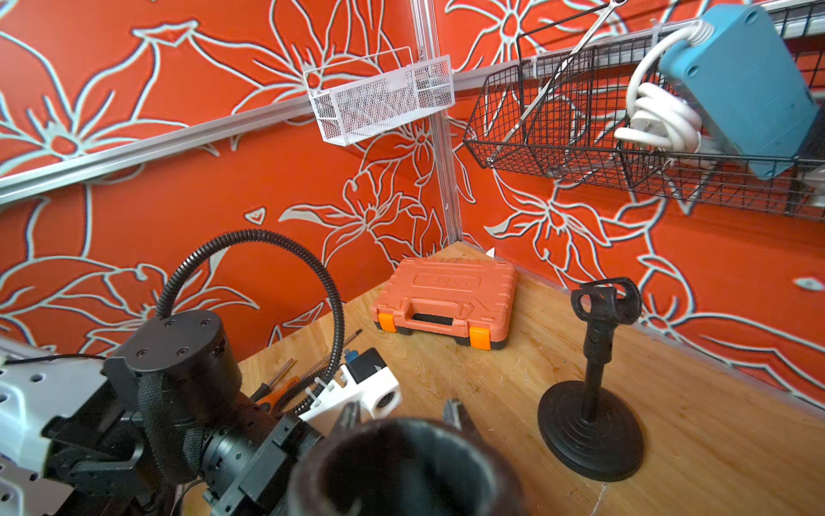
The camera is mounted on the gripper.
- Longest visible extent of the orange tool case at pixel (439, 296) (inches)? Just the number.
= 11
